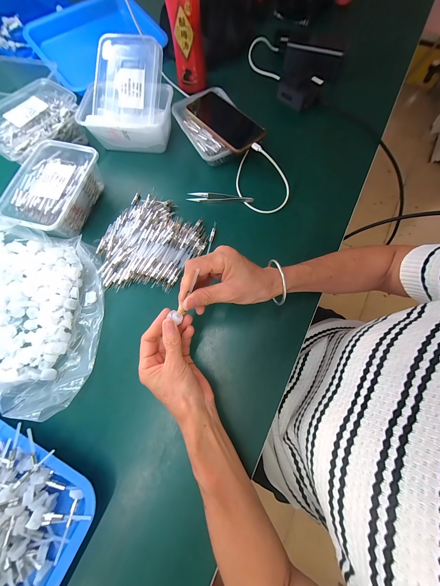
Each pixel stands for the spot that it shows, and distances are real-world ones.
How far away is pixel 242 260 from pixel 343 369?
0.596 ft

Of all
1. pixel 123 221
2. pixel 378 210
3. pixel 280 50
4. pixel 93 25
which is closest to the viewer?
pixel 123 221

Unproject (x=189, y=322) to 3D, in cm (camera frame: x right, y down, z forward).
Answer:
(-3.9, 3.7, 27.3)

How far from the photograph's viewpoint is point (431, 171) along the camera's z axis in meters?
1.44

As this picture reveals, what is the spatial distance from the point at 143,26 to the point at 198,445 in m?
0.94

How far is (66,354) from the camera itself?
32.9 centimetres

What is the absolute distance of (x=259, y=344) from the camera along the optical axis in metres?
0.33

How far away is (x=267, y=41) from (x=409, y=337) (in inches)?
27.34

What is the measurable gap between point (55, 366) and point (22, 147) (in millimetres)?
395

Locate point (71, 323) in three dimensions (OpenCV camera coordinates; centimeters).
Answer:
(-23.7, 4.9, 34.1)

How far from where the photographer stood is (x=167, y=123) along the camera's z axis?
435 mm

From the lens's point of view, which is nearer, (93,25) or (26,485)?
(26,485)

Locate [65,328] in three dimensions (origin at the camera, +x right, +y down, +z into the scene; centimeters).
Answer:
(-24.3, 5.5, 33.5)

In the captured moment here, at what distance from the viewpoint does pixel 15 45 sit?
0.57 metres

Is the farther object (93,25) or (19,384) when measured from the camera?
(93,25)

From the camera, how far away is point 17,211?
0.36 m

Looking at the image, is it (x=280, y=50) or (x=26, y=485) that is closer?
(x=26, y=485)

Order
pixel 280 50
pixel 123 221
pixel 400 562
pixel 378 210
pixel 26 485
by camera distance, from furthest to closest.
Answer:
pixel 378 210, pixel 280 50, pixel 123 221, pixel 26 485, pixel 400 562

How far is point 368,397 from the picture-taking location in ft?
0.71

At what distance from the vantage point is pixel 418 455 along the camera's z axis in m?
0.16

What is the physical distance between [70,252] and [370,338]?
0.47 metres

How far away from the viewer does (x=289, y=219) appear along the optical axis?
39.9cm

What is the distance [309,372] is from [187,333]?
0.22 metres
